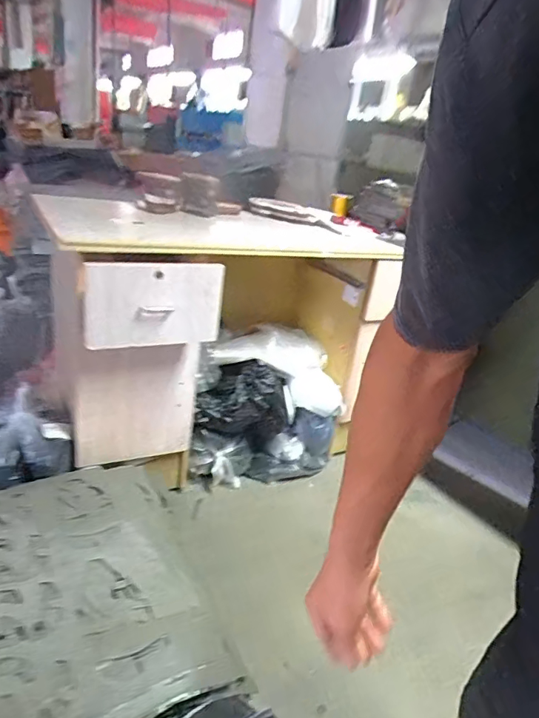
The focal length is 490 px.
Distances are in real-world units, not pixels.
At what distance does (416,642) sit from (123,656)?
2.231 ft

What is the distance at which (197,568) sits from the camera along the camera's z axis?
1174mm

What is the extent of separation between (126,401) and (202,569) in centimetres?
45.0

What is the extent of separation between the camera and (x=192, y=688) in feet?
2.346

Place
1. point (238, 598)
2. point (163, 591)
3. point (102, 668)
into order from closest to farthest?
point (102, 668)
point (163, 591)
point (238, 598)

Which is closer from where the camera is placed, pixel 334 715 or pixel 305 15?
pixel 334 715

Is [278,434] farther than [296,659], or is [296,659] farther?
[278,434]

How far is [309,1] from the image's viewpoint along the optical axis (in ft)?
4.488

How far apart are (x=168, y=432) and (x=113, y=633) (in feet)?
1.958

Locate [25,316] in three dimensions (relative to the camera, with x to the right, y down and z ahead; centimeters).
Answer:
(-99.8, -17.4, 199.0)

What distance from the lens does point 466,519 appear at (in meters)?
1.358

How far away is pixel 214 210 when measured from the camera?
5.101ft

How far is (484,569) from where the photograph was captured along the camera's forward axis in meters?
1.246

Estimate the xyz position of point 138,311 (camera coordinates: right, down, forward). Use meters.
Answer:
(-0.278, -0.101, 1.028)

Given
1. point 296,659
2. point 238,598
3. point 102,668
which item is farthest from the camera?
point 238,598

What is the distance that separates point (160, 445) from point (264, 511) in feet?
1.216

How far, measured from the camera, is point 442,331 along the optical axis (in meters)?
0.376

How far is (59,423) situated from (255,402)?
0.525 meters

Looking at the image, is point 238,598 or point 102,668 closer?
point 102,668

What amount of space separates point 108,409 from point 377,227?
1.011 meters

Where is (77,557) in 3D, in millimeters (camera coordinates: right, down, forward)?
(-347, 358, 880)

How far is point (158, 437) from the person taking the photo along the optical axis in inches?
51.29

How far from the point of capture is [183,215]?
1.458 meters
